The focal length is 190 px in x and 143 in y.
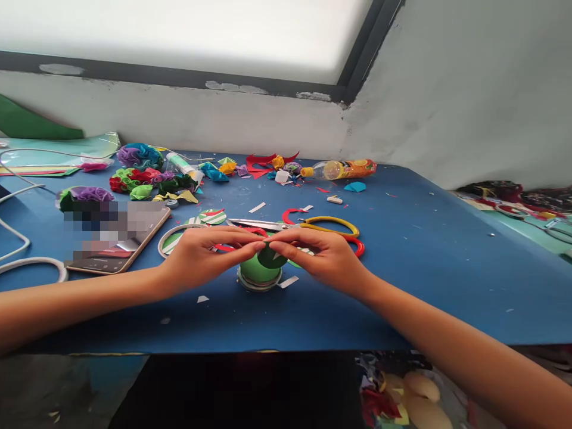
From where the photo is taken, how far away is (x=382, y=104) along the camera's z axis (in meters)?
0.55

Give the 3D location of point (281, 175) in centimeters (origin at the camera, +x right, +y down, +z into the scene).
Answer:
(-1.3, -12.6, 46.5)

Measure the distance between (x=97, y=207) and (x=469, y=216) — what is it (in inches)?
30.35

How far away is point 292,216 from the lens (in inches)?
14.83

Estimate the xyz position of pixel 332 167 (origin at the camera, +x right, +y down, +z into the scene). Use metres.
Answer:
(0.110, -0.153, 0.490)

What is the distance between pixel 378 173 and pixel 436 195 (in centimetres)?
15.9

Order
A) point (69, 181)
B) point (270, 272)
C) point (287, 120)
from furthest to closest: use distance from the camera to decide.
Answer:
point (287, 120) → point (69, 181) → point (270, 272)

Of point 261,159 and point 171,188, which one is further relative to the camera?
point 261,159

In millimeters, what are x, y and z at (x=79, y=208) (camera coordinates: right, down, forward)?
(-345, -12, 261)

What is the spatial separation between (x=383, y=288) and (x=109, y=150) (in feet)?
2.41

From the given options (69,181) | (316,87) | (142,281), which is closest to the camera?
(142,281)

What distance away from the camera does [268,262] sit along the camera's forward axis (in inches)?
8.62

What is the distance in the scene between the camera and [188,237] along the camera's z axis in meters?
0.17

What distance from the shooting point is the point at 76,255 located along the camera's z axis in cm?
20.7

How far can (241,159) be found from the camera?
0.64 metres

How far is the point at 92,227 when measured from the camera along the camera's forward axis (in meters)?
0.27

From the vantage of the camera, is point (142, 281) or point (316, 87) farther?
point (316, 87)

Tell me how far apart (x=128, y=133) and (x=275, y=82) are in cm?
45.8

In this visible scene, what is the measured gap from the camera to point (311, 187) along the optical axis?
18.86 inches

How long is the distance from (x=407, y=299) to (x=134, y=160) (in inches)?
20.05

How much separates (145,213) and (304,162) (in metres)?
0.49

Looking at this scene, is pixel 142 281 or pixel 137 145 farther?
pixel 137 145

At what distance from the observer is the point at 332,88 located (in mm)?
500
